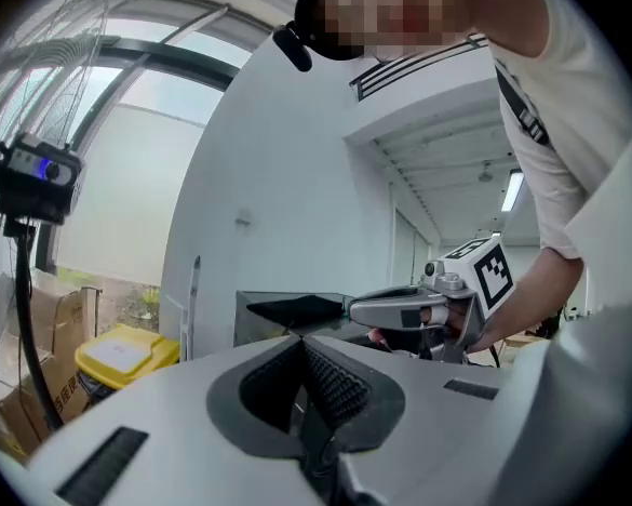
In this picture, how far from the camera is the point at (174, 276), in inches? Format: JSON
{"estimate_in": 24.0}
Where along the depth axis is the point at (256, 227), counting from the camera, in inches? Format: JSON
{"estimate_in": 35.7}
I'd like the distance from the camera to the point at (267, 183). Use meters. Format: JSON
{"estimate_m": 0.951}
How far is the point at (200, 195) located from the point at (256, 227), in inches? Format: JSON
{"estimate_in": 13.9}
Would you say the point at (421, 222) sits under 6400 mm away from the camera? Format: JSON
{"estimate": true}
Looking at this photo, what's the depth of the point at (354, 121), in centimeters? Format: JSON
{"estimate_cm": 143.3}
